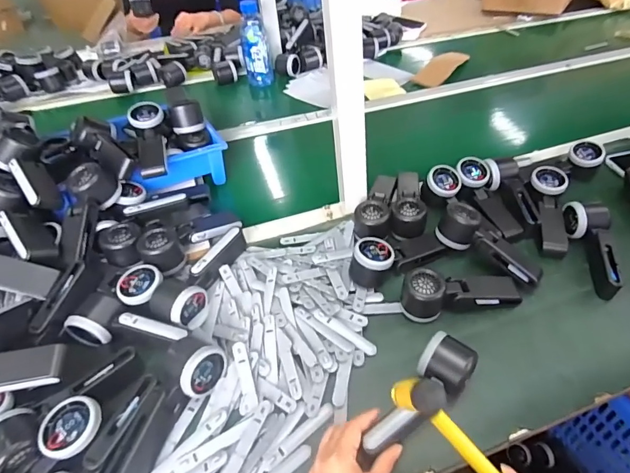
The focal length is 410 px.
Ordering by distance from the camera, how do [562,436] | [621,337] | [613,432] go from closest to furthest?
[621,337]
[613,432]
[562,436]

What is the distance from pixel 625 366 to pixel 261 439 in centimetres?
44.8

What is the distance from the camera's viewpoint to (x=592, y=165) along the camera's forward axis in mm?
679

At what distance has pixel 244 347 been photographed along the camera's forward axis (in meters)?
0.525

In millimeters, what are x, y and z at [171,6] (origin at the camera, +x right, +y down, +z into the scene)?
(-557, -909, 1618)

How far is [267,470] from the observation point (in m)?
0.451

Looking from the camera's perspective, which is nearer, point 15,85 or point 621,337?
point 621,337

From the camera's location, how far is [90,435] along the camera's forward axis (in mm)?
459

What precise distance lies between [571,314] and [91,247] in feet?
2.287

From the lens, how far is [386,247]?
0.592 meters

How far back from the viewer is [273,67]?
1.140 metres

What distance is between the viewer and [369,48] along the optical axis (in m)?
1.169

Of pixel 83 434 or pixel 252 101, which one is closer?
pixel 83 434

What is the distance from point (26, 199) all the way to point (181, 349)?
340 mm

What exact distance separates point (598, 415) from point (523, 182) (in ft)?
1.887

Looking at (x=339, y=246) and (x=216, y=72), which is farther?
(x=216, y=72)

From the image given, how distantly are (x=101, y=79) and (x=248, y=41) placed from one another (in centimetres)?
45.6

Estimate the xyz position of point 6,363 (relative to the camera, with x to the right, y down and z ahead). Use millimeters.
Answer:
(-342, 141, 500)

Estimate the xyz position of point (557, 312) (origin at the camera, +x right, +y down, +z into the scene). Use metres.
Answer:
(0.342, 0.106, 0.549)

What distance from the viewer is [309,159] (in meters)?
1.188

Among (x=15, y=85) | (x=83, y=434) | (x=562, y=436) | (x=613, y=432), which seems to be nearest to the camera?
(x=83, y=434)

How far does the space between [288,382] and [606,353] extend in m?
0.407

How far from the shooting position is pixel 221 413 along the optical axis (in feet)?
1.608
